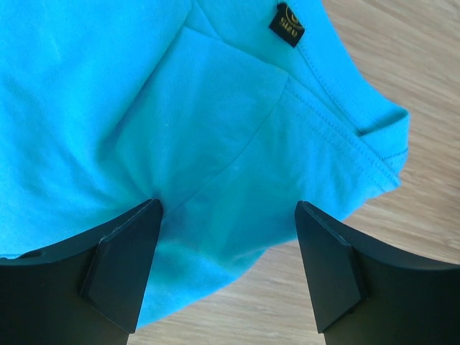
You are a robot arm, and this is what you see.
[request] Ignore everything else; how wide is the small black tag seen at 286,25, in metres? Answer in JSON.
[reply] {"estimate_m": 0.016}
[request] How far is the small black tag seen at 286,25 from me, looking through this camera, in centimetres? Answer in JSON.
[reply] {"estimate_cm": 13.9}
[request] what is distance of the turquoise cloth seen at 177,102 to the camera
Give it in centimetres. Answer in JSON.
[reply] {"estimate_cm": 13.9}
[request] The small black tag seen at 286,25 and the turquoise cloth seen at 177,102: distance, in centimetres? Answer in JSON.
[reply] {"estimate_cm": 6.6}
